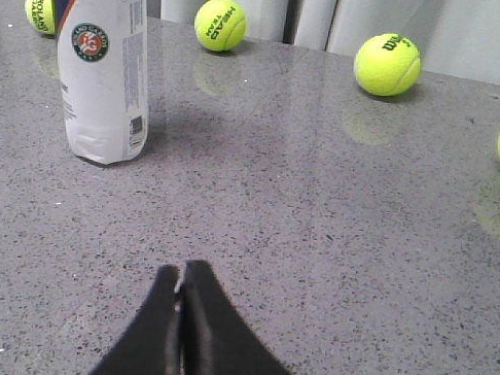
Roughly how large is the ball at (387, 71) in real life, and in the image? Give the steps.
Physical size ≈ 6.6 cm
Edge pixels: (387, 33), (387, 95)
Apparent size = 95 - 33 = 62 px
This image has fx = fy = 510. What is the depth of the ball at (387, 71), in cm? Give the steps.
Depth = focal length · physical size / apparent size = 510 · 6.6 / 62 = 54.3 cm
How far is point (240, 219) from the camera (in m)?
0.392
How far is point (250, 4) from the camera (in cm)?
69.8
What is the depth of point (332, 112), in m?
0.541
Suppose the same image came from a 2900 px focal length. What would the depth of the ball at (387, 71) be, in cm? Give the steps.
Depth = focal length · physical size / apparent size = 2900 · 6.6 / 62 = 308.7 cm
